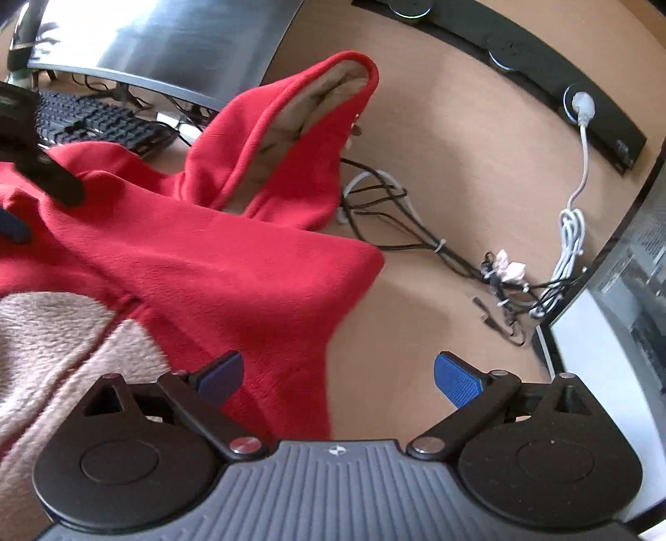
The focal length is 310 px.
| the surface at (210,144) depth value | 27.7 centimetres |
| depth reading for the surface at (313,451) | 5.7 centimetres |
| the surface at (146,354) to the surface at (337,36) straight line | 43.7 centimetres |
| the surface at (210,144) to the surface at (120,148) straight line | 11.1 centimetres |
| depth reading for the surface at (120,148) | 26.3 centimetres |
| the surface at (337,36)/the surface at (596,387) farther from lens | the surface at (337,36) |
| more remote of the surface at (425,76) and the surface at (146,354) | the surface at (425,76) |
